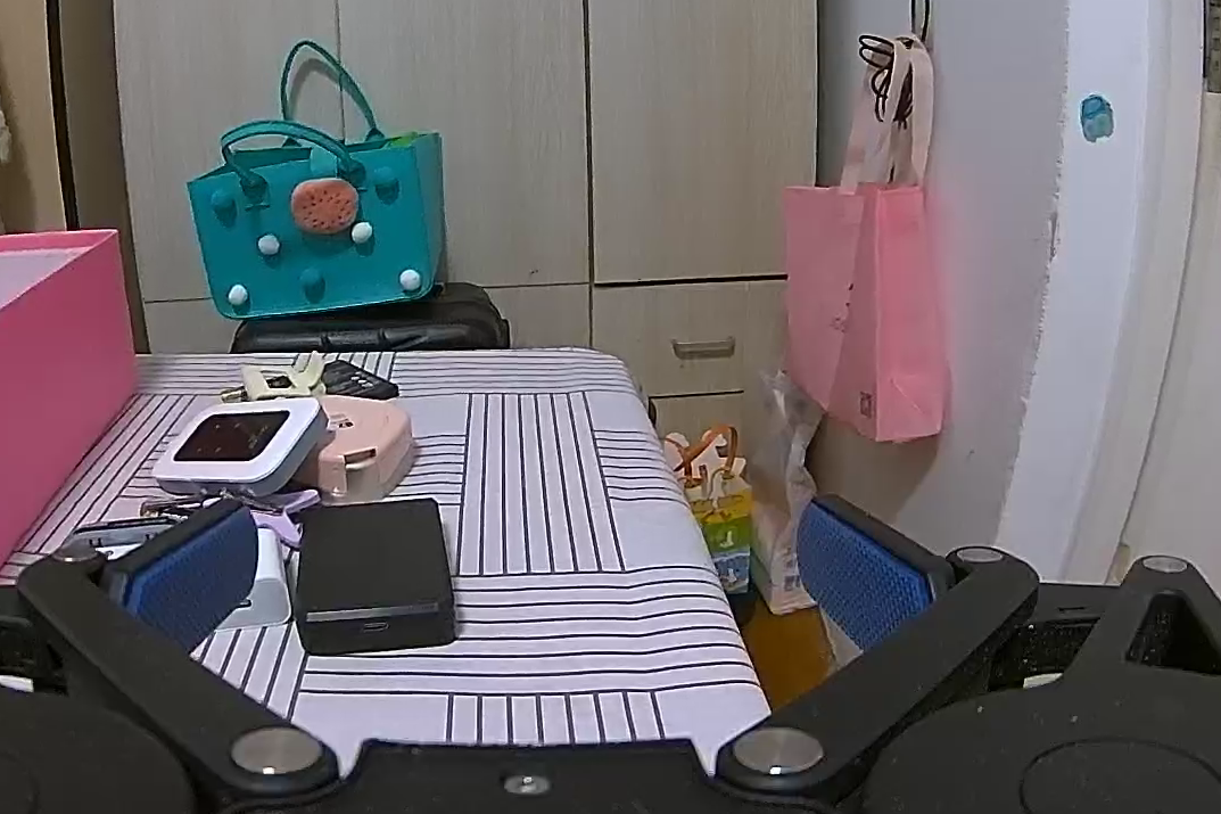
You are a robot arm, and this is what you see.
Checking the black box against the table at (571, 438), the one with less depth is the black box.
